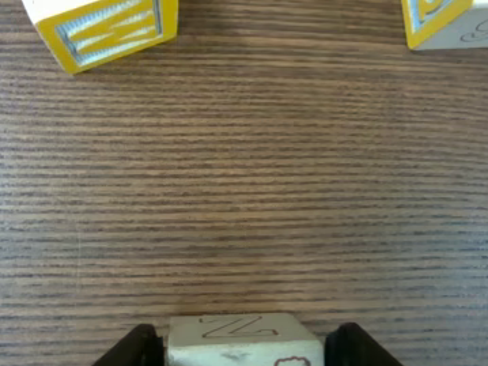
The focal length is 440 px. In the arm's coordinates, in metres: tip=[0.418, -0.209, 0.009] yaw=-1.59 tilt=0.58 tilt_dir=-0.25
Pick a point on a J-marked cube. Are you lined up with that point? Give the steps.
J-marked cube: at (245, 358)
Where the gripper would land: (246, 347)
Gap right in the picture ≈ -0.002 m
Gap up in the picture ≈ 0.001 m
Picture right, in the arm's axes = (cos(yaw), sin(yaw)) = (cos(-1.59), sin(-1.59)) = (-0.019, -1.000)
Picture up, in the arm's axes = (-sin(yaw), cos(yaw)) = (1.000, -0.019)
Move = gap right * picture right + gap up * picture up = -0.002 * (-0.019, -1.000) + 0.001 * (1.000, -0.019) = (0.001, 0.002) m
Target = tip + move = (0.418, -0.209) + (0.001, 0.002) = (0.419, -0.207) m
Distance to move = sqrt(0.001^2 + 0.002^2) = 0.002 m
Lined up (within 0.02 m)? 0.002 < 0.02, so yes
